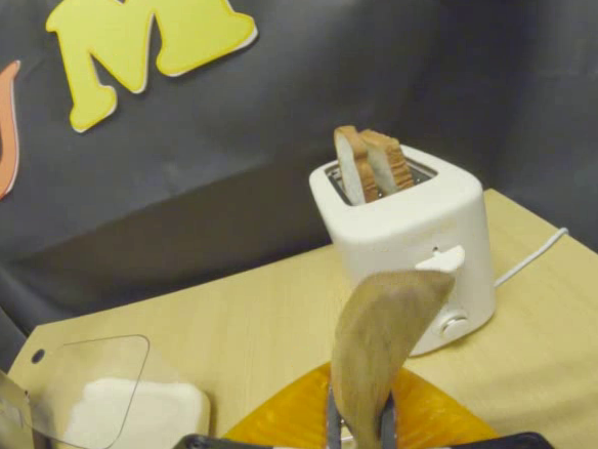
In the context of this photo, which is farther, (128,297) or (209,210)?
(128,297)

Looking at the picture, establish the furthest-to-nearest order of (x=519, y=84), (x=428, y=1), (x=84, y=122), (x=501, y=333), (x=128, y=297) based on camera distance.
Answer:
(x=128, y=297), (x=84, y=122), (x=519, y=84), (x=428, y=1), (x=501, y=333)

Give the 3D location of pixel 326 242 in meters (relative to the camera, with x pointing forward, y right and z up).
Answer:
(0.534, 0.043, -0.031)

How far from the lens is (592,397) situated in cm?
14.5

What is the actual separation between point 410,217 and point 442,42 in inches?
12.05

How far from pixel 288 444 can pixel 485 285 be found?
0.749ft

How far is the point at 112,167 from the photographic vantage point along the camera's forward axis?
0.478 m

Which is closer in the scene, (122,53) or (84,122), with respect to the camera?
(122,53)

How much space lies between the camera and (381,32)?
1.116 ft

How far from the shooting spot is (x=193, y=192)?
0.482m

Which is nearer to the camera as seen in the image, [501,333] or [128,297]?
[501,333]

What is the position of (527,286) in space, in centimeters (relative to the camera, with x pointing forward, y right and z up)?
(28.7, 23.6, -7.1)

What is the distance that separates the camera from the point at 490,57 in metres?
0.346

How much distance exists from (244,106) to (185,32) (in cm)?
15.3

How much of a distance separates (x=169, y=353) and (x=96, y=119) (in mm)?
414

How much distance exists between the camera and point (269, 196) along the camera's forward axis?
48.4 cm

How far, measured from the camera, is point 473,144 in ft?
1.401

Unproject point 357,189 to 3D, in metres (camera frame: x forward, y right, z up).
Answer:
(0.294, 0.052, 0.036)

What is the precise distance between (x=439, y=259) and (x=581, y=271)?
0.695 feet

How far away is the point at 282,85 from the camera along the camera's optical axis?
0.390 meters

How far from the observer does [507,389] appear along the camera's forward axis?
0.643ft

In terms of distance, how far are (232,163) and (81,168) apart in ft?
0.950

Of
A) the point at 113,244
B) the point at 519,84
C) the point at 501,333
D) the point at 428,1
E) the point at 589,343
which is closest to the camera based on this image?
the point at 589,343
